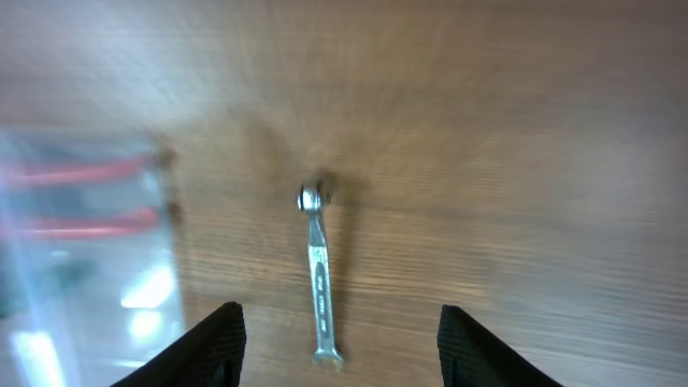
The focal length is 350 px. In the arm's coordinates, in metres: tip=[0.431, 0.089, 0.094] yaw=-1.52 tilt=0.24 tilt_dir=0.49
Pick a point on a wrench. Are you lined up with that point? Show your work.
Wrench: at (314, 198)
Spot straight below the gripper: (361, 212)
Gap right in the picture ≈ -0.026 m
Gap up in the picture ≈ 0.010 m
Picture right, in the arm's axes = (cos(yaw), sin(yaw)) = (cos(-1.52), sin(-1.52)) = (0.051, -0.999)
Picture up, in the arm's axes = (-sin(yaw), cos(yaw)) = (0.999, 0.051)
Move = gap right × picture right + gap up × picture up = -0.026 × (0.051, -0.999) + 0.010 × (0.999, 0.051) = (0.009, 0.026) m
Target = tip + move = (0.431, 0.089) + (0.009, 0.026) = (0.440, 0.115) m
Length of the move = √(0.009² + 0.026²) = 0.028 m
Lined up (within 0.02 m)? 0.028 ≥ 0.02, so no
